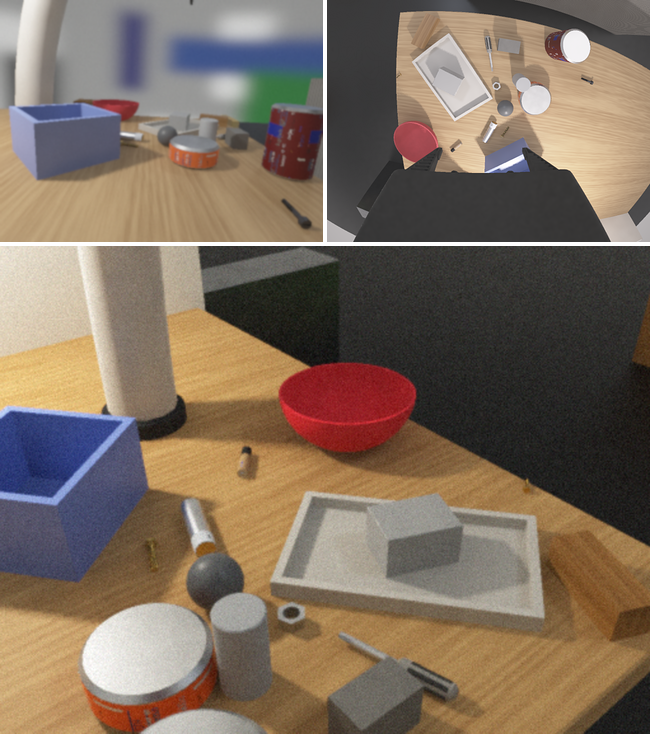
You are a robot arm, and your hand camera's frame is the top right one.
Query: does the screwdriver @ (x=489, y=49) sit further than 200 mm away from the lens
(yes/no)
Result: yes
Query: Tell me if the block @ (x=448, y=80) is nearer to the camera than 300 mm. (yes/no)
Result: no
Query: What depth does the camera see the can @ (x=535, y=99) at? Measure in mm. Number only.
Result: 410
